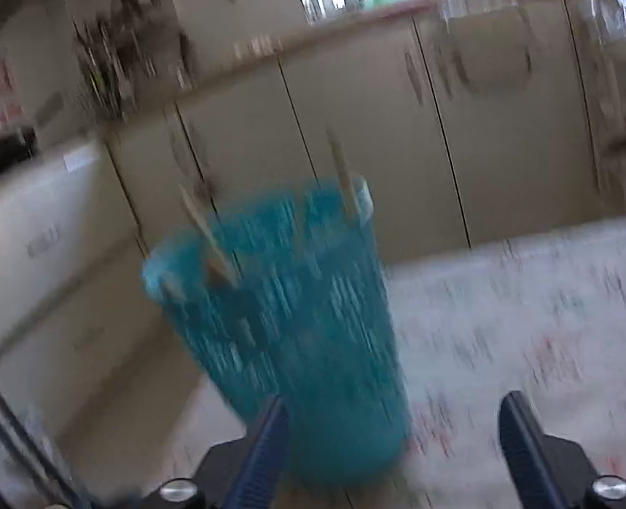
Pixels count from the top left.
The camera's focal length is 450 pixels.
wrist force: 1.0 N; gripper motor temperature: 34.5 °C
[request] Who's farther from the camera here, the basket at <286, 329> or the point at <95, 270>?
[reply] It's the point at <95, 270>.
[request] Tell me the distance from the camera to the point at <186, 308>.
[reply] About 20.1 cm from the camera.
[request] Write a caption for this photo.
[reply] A blurry, tilted view of a teal container with wooden sticks in it, on a patterned surface in front of pale cabinets.
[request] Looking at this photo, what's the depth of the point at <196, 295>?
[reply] 19.3 cm or so.
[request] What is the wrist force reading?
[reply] 1.0 N
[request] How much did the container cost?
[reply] Can't tell from a photo.
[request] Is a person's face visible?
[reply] No, no face is visible.
